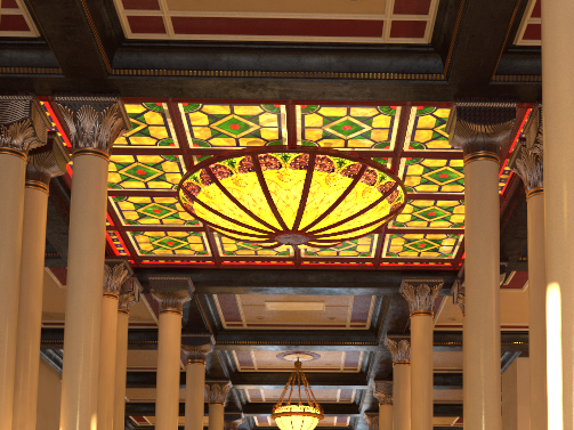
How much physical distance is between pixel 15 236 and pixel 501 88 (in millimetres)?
4965

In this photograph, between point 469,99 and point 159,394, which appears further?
point 159,394

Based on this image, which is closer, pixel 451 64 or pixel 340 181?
pixel 451 64

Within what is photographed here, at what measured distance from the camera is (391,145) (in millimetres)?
12056

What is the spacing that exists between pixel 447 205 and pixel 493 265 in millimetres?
3819

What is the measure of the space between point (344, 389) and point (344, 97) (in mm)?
15743

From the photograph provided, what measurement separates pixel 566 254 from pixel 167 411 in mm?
9831

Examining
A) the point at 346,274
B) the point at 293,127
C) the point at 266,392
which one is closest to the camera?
the point at 293,127

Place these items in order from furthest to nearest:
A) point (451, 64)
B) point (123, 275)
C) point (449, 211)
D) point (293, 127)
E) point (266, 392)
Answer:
1. point (266, 392)
2. point (123, 275)
3. point (449, 211)
4. point (293, 127)
5. point (451, 64)

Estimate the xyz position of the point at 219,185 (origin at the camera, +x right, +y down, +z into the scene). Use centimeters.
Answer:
(-82, -33, 1253)

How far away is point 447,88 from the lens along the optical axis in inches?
402

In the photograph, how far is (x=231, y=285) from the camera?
16233mm

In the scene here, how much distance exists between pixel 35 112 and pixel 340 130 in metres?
3.29

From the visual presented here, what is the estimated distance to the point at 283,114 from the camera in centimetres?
1144

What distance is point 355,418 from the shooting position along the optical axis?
92.9 ft

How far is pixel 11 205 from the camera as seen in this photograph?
10.3 metres

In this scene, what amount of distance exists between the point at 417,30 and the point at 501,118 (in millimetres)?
1262

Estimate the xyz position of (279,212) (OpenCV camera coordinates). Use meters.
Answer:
(-0.11, -0.01, 12.69)

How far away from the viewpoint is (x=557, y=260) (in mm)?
6368

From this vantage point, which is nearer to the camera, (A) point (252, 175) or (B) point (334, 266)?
(A) point (252, 175)

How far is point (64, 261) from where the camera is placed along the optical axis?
50.0 feet

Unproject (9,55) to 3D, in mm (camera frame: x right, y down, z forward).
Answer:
(-2637, -1434, 10258)

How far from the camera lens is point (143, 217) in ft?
47.0
